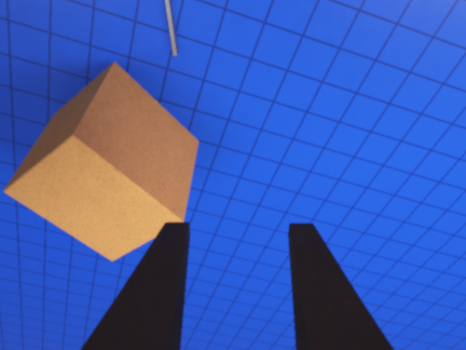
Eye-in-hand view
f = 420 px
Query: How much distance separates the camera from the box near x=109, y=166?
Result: About 0.227 meters
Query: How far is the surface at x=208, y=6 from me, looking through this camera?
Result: About 0.248 meters
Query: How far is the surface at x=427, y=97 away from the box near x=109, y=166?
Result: About 0.209 meters
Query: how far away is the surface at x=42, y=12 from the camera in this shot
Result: About 0.256 meters
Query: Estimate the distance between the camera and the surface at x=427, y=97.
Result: About 0.280 meters
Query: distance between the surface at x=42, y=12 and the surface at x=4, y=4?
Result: About 0.022 meters
